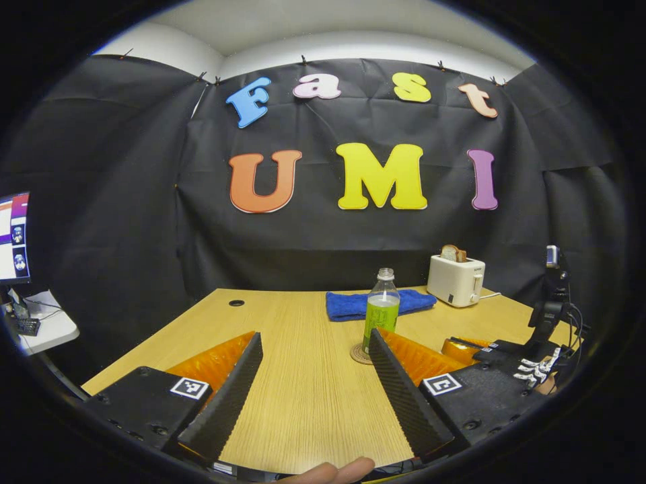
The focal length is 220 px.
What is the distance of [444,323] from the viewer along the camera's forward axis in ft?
1.504

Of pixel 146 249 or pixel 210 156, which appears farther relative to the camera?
pixel 210 156

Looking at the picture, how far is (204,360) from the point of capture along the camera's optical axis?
3.58 inches

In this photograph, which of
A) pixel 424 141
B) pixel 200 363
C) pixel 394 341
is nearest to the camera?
pixel 200 363

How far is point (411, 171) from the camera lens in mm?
701

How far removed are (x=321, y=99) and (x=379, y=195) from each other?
1.741 ft

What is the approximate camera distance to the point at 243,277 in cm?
75.4

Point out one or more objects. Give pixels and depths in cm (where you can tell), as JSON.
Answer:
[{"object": "light wooden table", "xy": [299, 376], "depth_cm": 29.1}, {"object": "green-labelled clear plastic bottle", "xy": [381, 311]}]

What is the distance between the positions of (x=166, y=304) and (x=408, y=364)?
2.805 ft

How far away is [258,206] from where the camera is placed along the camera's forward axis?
0.731 meters

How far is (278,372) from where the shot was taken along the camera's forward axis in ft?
0.978

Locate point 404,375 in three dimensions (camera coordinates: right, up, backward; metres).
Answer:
(0.043, -0.077, -0.083)

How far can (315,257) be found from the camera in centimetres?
72.9

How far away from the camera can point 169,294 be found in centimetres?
64.4

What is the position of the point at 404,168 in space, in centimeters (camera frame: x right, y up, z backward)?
(30.3, 30.6, -70.0)

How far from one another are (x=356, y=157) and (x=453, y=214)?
0.437 m

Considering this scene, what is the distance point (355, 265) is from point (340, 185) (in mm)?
324

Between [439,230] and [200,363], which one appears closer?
[200,363]
